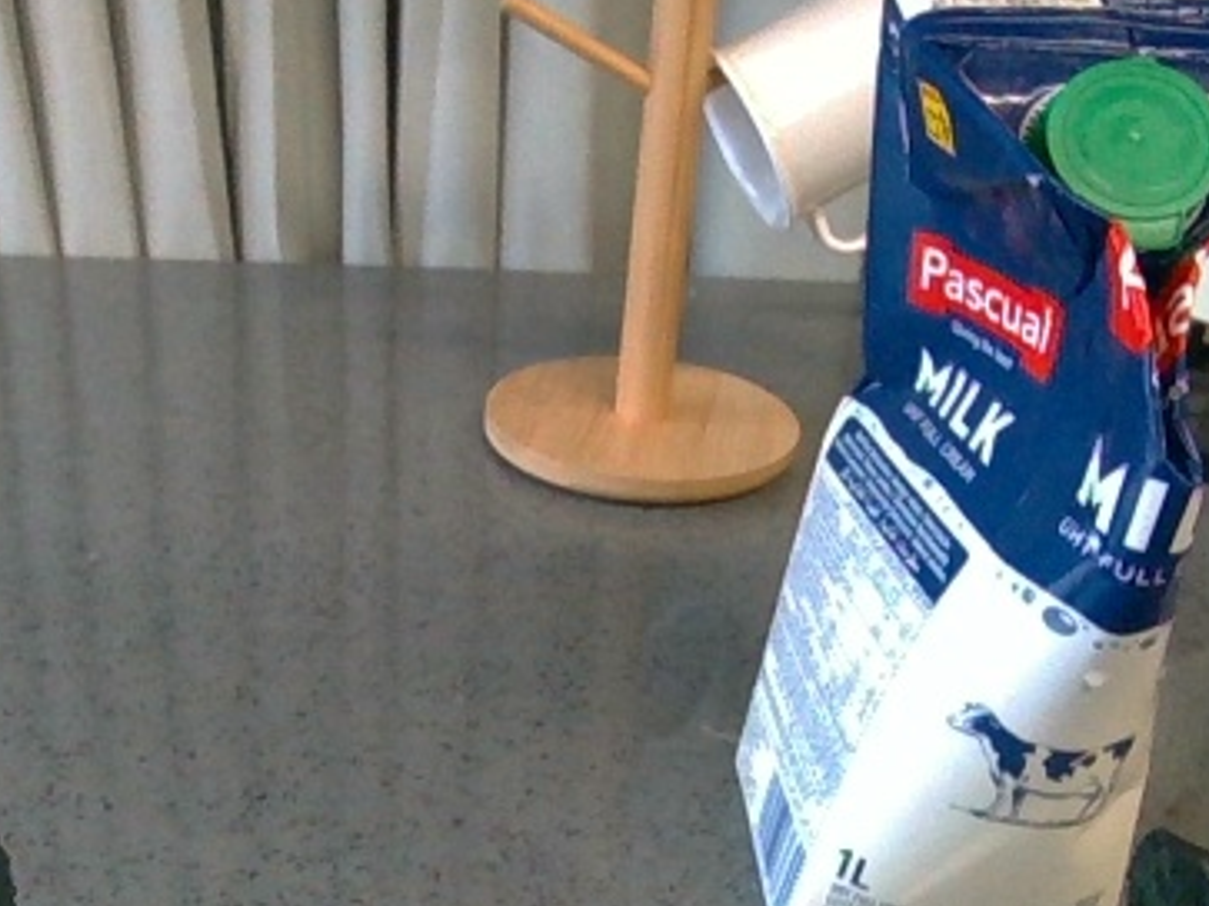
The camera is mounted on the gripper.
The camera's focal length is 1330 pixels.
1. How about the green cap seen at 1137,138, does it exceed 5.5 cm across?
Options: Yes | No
No
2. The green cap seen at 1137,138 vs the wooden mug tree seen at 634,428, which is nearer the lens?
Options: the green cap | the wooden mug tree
the green cap
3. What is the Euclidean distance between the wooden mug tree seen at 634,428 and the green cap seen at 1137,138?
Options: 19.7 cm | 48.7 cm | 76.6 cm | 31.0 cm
31.0 cm
